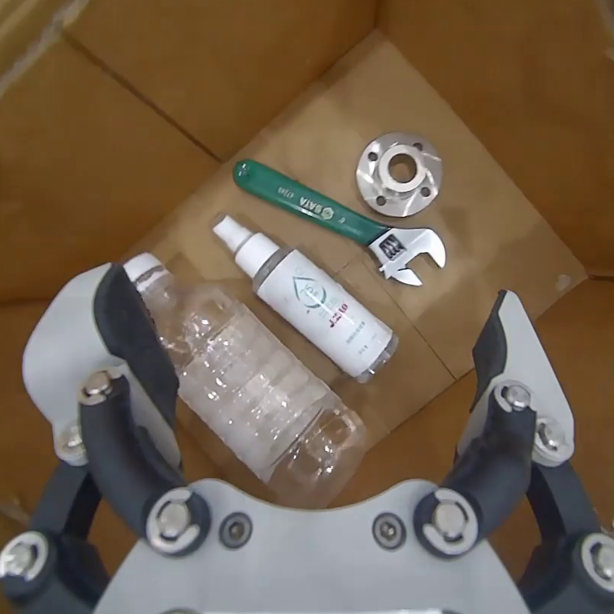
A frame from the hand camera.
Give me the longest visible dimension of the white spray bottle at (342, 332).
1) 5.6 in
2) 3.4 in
1
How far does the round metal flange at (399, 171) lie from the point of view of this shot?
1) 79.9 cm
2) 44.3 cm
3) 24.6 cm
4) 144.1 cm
3
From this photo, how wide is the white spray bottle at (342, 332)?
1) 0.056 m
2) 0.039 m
2
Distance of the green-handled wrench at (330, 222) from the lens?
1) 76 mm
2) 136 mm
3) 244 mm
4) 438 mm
3
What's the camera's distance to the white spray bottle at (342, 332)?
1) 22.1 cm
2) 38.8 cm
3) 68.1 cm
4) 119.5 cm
1
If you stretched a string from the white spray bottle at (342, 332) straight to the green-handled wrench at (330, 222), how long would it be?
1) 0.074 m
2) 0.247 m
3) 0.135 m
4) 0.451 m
1
